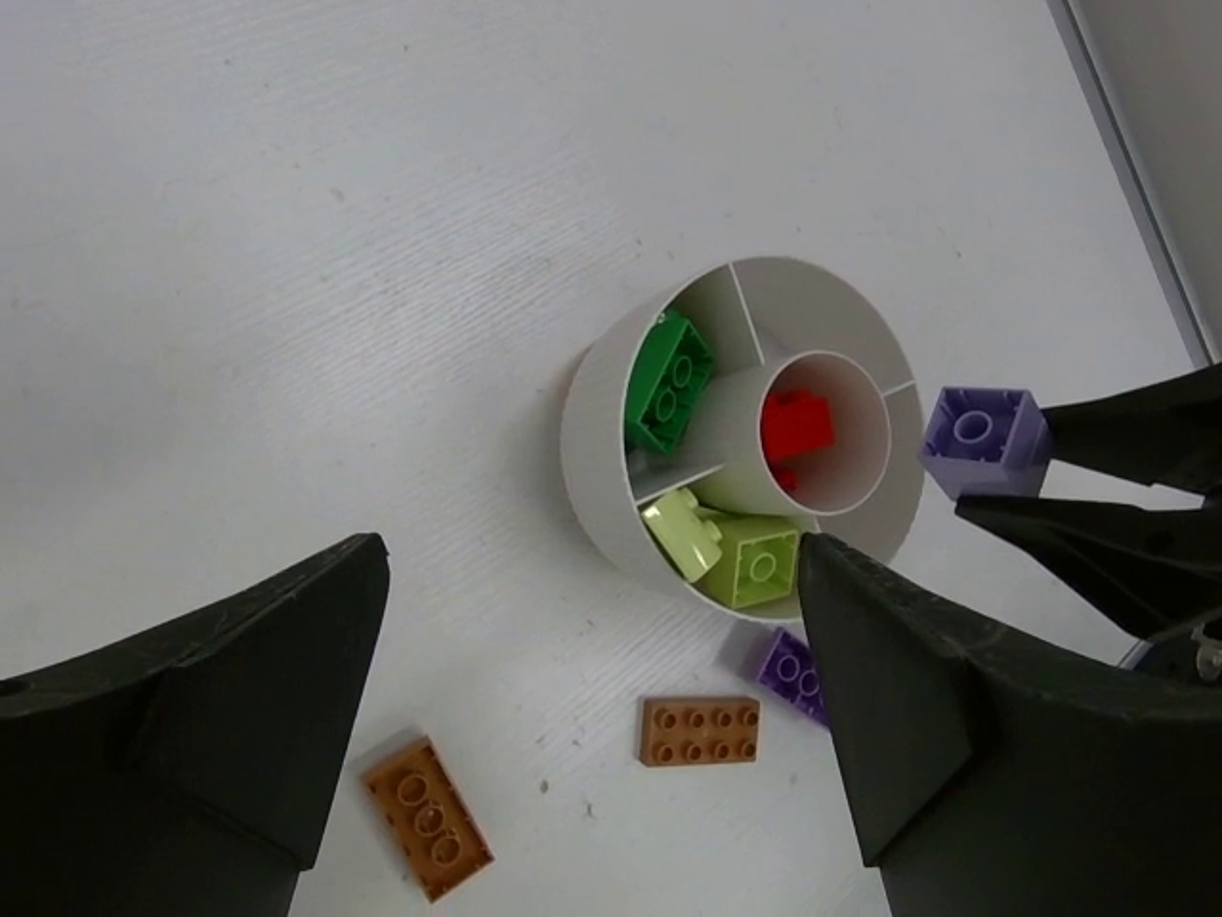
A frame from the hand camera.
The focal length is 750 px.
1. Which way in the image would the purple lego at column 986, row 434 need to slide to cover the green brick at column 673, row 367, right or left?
left
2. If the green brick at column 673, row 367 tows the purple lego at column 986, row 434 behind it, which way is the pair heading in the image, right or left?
left
